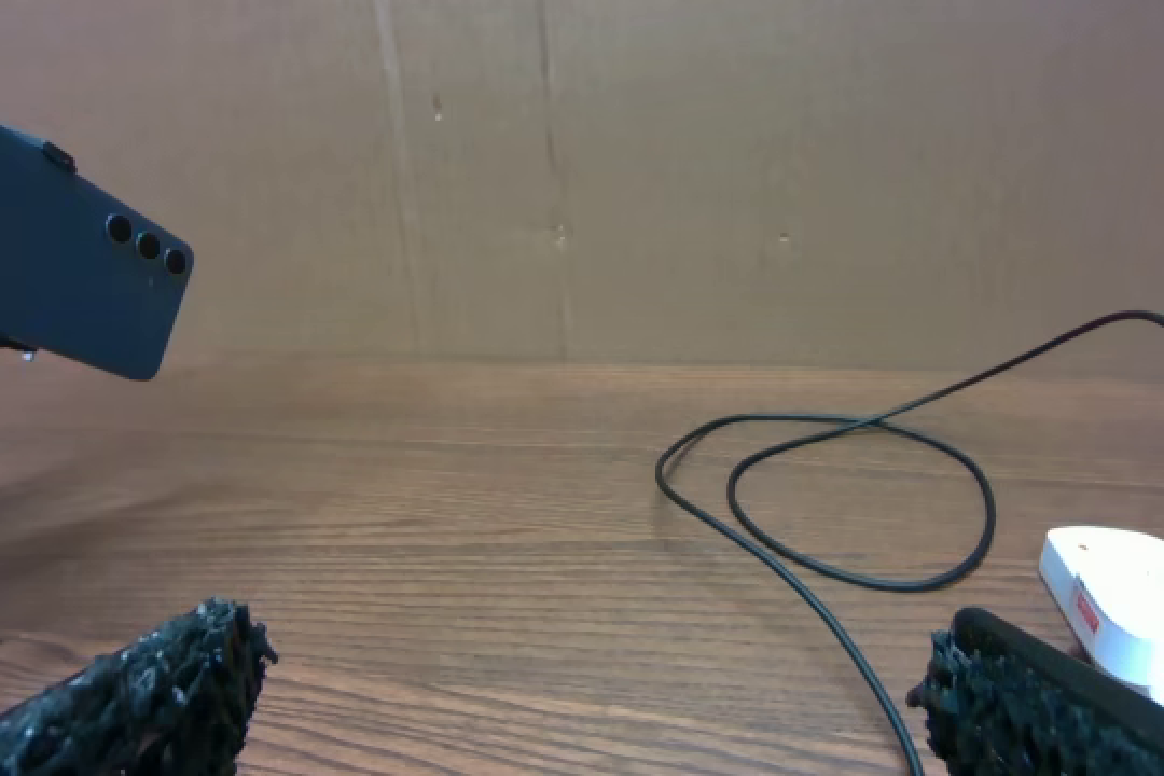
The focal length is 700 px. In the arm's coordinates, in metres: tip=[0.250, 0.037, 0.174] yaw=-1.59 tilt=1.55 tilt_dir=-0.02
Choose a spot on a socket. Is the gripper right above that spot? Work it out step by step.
Socket: pixel (1162, 604)
Where the gripper would land: below the image
Offset right in the image ≈ 0.217 m
Offset up in the image ≈ 0.144 m
Image right, in the arm's axes = (cos(yaw), sin(yaw)) = (cos(-1.59), sin(-1.59)) = (-0.019, -1.000)
Image up, in the arm's axes = (-sin(yaw), cos(yaw)) = (1.000, -0.019)
Move = offset right × image right + offset up × image up = 0.217 × (-0.019, -1.000) + 0.144 × (1.000, -0.019) = (0.140, -0.220) m
Goal = tip + move = (0.250, 0.037) + (0.140, -0.220) = (0.390, -0.183) m
Distance to move = √(0.140² + (-0.220)²) = 0.261 m
Lined up (within 0.02 m)? 0.261 ≥ 0.02, so no
